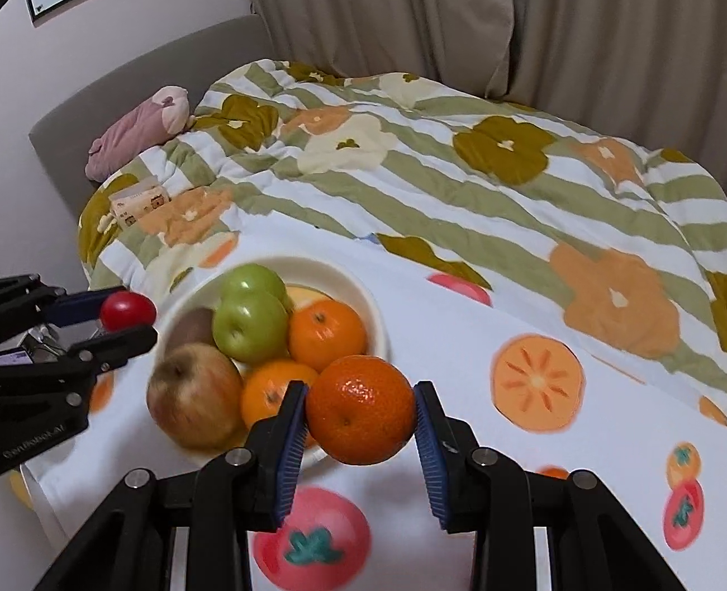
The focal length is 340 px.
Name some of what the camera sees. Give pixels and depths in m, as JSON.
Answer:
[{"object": "bowl", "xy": [377, 313], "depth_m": 0.254}]

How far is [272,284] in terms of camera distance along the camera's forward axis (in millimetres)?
268

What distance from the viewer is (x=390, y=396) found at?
0.10 m

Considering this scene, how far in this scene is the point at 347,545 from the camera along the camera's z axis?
18.1 cm

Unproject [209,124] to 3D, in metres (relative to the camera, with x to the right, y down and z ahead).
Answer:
(-0.476, -0.534, 0.895)

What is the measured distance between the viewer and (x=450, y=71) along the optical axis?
37.66 inches

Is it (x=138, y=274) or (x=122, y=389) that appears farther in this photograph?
(x=138, y=274)

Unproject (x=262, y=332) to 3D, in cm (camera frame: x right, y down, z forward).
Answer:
(-6.6, 2.4, 21.5)

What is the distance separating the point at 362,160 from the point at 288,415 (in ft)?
2.46

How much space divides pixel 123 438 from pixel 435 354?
0.947 ft

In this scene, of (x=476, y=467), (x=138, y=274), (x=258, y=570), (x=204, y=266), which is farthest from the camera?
(x=138, y=274)

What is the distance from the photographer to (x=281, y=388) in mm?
200

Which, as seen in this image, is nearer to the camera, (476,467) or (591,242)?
(476,467)

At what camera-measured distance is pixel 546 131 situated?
70.0 cm

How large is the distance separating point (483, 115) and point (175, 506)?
1.01m

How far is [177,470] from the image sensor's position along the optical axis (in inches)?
8.62

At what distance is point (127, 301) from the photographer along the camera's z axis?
16.4 centimetres

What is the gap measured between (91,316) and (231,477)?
167 mm
